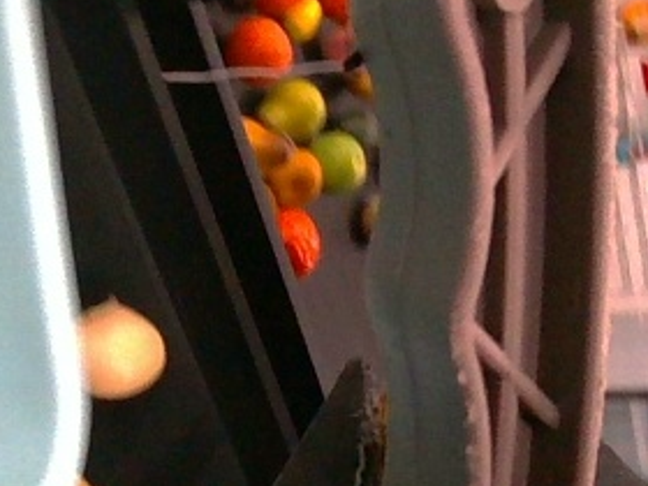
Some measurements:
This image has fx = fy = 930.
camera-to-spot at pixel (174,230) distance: 34.1 inches.
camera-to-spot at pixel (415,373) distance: 2.6 inches.
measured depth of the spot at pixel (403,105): 2.6 inches.
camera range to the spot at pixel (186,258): 34.7 inches.
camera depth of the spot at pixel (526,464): 2.8 inches.
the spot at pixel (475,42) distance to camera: 2.5 inches.
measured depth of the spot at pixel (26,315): 10.0 inches.
